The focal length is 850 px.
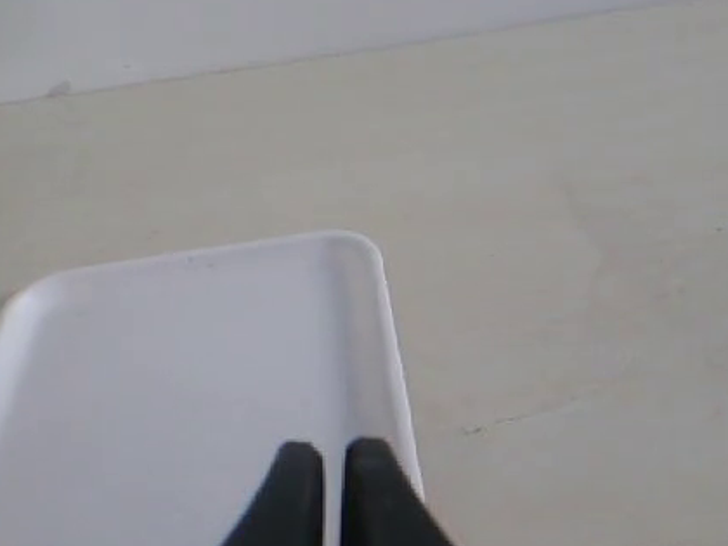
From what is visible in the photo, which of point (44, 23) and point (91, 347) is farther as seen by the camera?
point (44, 23)

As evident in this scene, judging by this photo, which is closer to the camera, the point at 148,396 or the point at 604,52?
the point at 148,396

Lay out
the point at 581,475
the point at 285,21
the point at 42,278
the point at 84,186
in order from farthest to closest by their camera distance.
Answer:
the point at 285,21
the point at 84,186
the point at 42,278
the point at 581,475

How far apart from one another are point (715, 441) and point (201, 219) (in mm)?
306

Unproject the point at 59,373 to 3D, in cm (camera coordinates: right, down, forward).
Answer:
(-14.7, 4.9, 41.1)

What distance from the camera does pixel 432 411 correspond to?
365mm

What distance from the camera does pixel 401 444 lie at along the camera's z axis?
34.9 centimetres

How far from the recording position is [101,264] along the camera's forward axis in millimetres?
483

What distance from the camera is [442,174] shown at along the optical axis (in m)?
0.52

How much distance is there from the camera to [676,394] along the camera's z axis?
35.9cm

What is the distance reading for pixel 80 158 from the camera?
59.3 cm

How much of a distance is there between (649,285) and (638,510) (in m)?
0.13

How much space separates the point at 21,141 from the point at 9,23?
0.321ft

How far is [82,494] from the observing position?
348mm

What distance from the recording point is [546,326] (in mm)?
400

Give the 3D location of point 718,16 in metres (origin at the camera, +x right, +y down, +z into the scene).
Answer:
(0.266, -0.193, 0.656)

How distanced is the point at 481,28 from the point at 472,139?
175mm

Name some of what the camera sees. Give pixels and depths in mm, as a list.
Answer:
- white tray (134, 394): 393 mm
